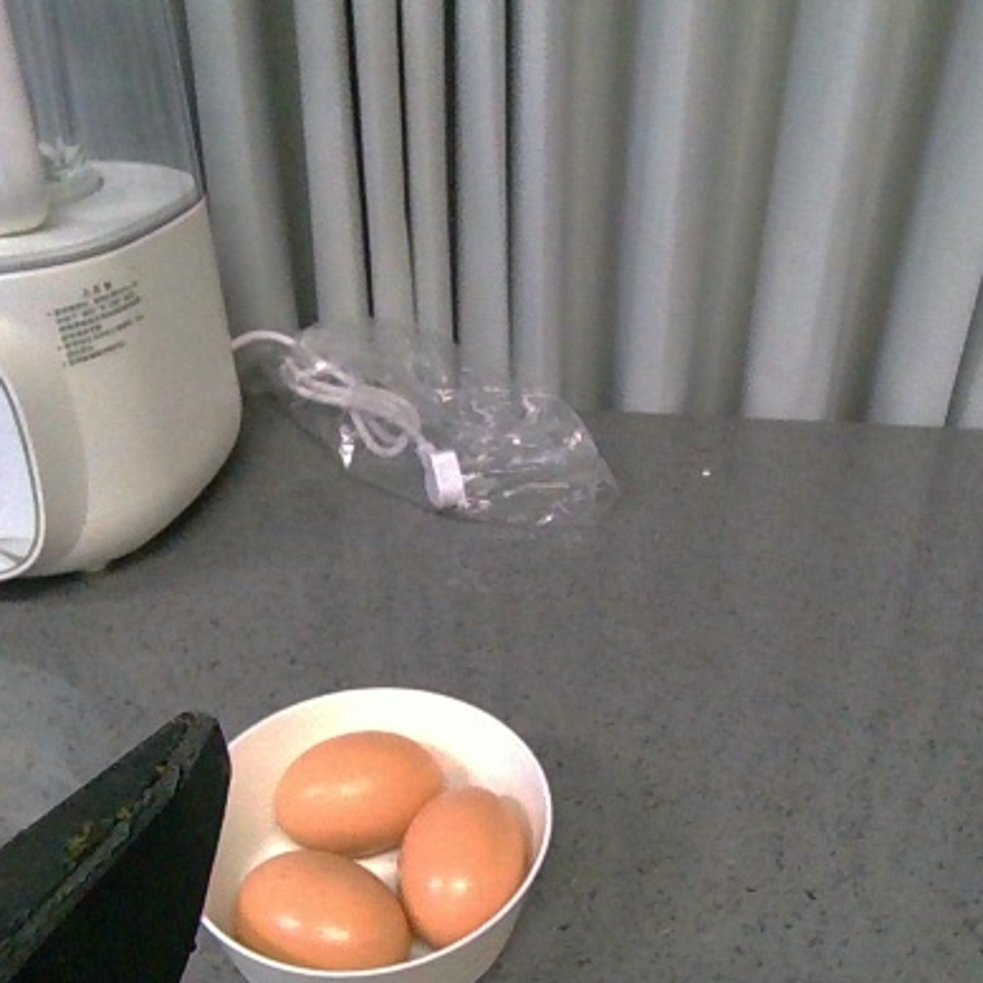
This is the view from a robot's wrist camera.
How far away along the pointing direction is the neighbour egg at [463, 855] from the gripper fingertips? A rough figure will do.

Approximately 0.14 meters

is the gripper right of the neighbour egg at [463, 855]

Yes

